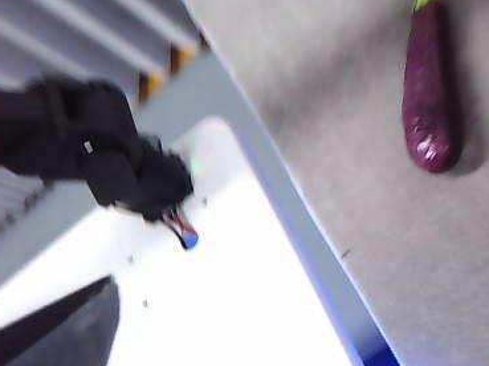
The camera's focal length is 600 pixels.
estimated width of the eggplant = 3.4 cm.
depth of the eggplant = 42.1 cm.
